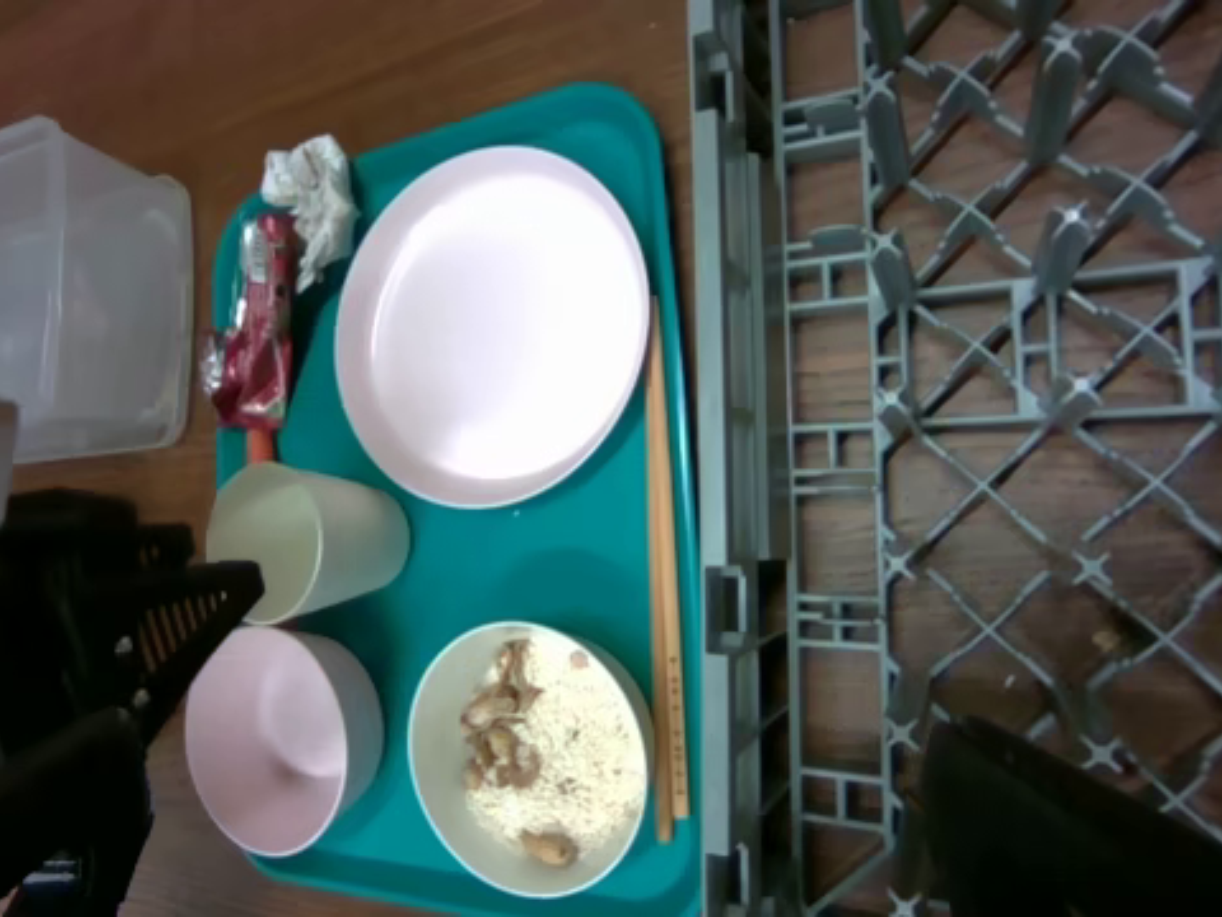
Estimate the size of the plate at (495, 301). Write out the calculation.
Real span: about 18.5 cm
Edges: (492, 149), (492, 505)
Span in the image = 505 - 149 = 356 px
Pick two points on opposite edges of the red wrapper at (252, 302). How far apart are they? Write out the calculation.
Real span: about 12.7 cm
Edges: (242, 427), (259, 216)
Span in the image = sqrt((259 - 242)^2 + (427 - 216)^2) = 212 px
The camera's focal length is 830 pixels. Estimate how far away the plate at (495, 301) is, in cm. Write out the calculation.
Depth = focal length * real span / span in the image = 830 * 18.5 / 356 = 43.1 cm
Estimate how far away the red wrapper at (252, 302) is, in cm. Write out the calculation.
Depth = focal length * real span / span in the image = 830 * 12.7 / 212 = 49.7 cm
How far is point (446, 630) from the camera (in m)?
0.45
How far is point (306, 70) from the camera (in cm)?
53.3
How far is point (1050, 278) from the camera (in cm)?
29.9
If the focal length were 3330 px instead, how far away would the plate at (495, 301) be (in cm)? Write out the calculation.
Depth = focal length * real span / span in the image = 3330 * 18.5 / 356 = 173.0 cm
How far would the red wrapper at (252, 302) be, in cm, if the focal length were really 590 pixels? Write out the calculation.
Depth = focal length * real span / span in the image = 590 * 12.7 / 212 = 35.3 cm
